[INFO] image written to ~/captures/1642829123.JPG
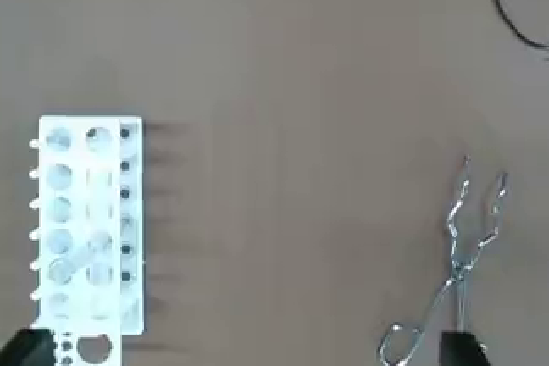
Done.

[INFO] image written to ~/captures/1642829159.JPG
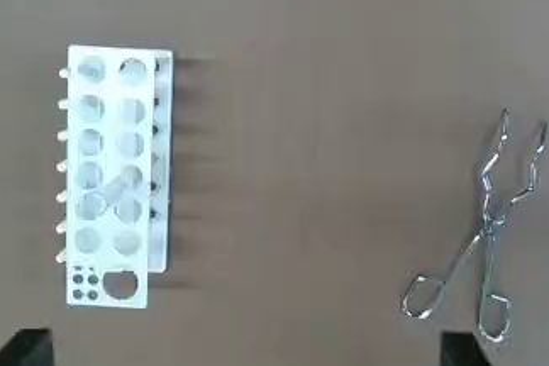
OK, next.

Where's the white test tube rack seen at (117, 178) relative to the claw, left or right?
Pretty sure it's left.
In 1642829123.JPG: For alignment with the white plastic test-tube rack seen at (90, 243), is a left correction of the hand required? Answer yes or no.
Yes.
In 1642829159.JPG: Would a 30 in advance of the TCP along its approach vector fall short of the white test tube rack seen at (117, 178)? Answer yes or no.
No.
